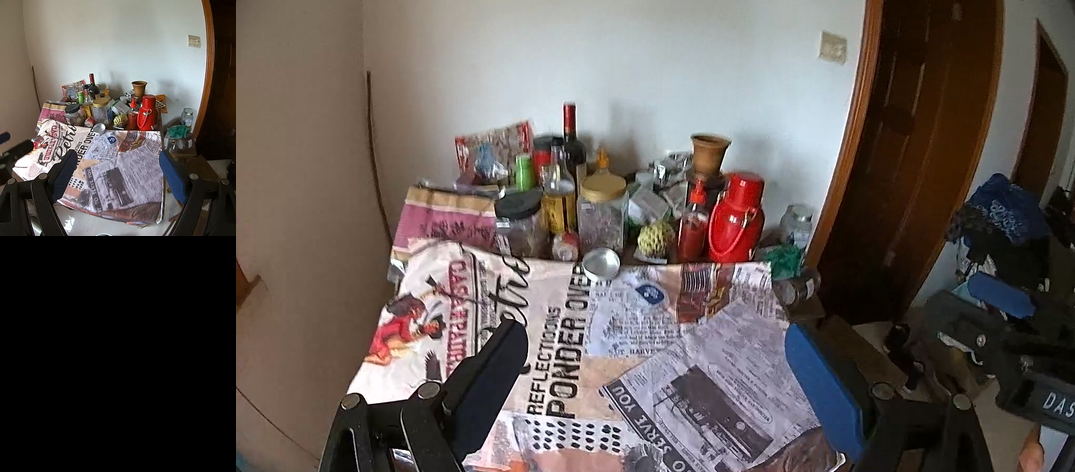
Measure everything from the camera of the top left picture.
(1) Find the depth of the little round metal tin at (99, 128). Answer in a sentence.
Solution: From where the picture was taken, the little round metal tin at (99, 128) is about 69.0 centimeters away.
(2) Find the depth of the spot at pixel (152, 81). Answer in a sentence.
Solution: From where the picture was taken, the spot at pixel (152, 81) is about 81.3 centimeters away.
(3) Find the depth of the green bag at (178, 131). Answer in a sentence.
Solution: From where the picture was taken, the green bag at (178, 131) is about 77.8 centimeters away.
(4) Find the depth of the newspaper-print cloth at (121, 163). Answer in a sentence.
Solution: From where the picture was taken, the newspaper-print cloth at (121, 163) is about 48.6 centimeters away.
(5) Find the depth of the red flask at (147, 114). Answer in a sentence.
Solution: From where the picture was taken, the red flask at (147, 114) is about 54.6 centimeters away.
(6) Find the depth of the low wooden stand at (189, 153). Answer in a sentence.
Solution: From where the picture was taken, the low wooden stand at (189, 153) is about 77.4 centimeters away.
